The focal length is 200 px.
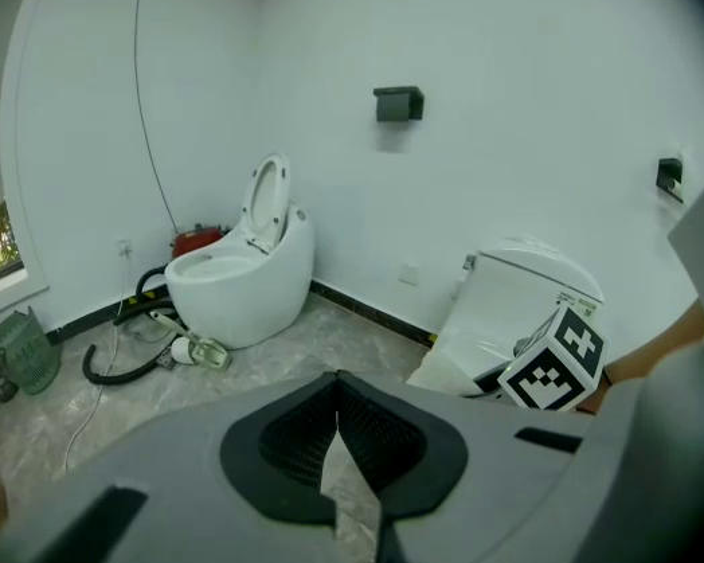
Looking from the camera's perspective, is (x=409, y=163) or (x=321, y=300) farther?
(x=321, y=300)

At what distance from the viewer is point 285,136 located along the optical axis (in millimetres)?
984

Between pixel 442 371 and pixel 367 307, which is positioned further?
pixel 367 307

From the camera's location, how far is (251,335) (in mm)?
815

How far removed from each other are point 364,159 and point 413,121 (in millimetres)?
263

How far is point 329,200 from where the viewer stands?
101.1 cm

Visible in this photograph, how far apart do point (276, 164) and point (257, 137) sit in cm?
70.7

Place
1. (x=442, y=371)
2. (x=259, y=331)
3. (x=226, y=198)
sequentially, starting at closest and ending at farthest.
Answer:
(x=442, y=371) < (x=259, y=331) < (x=226, y=198)

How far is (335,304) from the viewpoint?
1.23 m

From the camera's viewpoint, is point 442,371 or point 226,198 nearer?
point 442,371

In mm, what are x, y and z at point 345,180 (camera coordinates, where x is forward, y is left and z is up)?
(919, 22, 489)

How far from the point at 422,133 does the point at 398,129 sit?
0.10 m

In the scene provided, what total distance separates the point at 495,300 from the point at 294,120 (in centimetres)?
124.3

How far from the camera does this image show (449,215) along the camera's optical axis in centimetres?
75.6

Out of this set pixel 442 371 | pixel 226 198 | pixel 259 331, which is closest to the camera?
pixel 442 371

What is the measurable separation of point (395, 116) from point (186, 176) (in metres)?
1.18

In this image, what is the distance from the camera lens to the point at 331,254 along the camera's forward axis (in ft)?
3.75

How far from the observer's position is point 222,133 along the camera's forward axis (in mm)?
941

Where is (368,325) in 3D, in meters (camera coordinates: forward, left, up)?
(1.112, -0.094, -0.244)

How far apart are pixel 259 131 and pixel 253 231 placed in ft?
2.63

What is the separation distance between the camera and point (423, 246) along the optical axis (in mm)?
859

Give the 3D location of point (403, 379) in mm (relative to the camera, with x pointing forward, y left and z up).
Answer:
(835, -228, -423)

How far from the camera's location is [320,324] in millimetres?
1066
